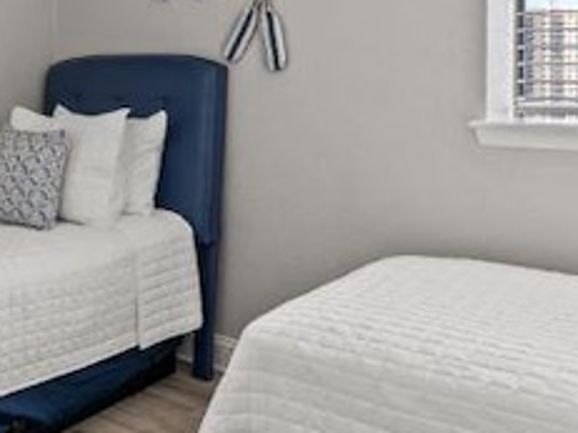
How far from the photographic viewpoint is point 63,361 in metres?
2.41

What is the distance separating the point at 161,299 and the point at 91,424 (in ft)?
1.62

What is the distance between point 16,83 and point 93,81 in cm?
46

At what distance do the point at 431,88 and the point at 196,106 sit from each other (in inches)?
36.3

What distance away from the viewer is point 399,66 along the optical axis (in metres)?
2.67

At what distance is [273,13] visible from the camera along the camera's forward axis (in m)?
2.86

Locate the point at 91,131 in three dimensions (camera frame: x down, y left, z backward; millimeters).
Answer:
(-334, 783, -2832)

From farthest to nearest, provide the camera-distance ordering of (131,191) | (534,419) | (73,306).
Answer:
(131,191)
(73,306)
(534,419)

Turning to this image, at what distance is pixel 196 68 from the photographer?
297 centimetres

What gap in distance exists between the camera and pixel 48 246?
2.44m

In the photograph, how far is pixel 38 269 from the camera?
2.32 metres

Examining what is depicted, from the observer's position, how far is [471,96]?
2560mm

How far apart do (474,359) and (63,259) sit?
135cm

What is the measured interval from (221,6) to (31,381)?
162 cm

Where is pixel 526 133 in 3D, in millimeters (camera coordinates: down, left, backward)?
(-273, -719, -2463)

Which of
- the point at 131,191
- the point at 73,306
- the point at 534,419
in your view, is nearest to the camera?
the point at 534,419

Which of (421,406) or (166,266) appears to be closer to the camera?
(421,406)

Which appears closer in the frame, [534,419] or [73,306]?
[534,419]

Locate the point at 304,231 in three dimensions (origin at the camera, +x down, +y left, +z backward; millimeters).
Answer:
(45, -39, -2943)

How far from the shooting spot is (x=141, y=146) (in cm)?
295

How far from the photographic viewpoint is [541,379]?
157 centimetres

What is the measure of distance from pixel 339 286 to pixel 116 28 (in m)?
1.83

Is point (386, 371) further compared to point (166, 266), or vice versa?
point (166, 266)
